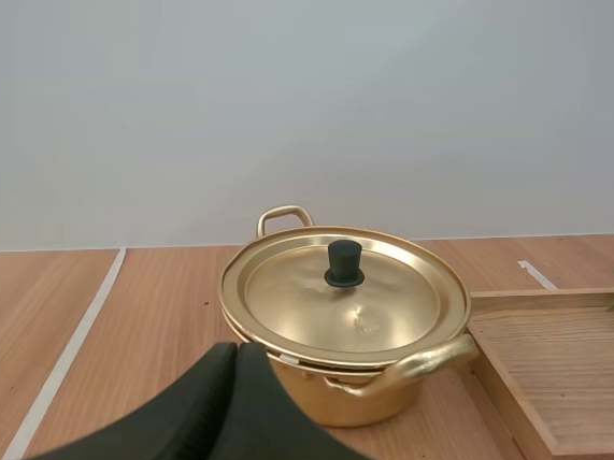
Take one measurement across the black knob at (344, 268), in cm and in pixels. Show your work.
True size ~ 3.2 cm
Edges: (344, 240), (344, 287)
Size in pixels = 287 - 240 = 47 px
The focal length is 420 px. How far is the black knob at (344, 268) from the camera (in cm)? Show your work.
Depth = focal length * true size / size in pixels = 420 * 3.2 / 47 = 28.6 cm
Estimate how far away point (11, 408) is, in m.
0.285
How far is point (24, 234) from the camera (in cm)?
47.5
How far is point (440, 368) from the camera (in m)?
0.196
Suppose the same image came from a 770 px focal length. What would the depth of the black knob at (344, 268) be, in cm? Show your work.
Depth = focal length * true size / size in pixels = 770 * 3.2 / 47 = 52.4 cm
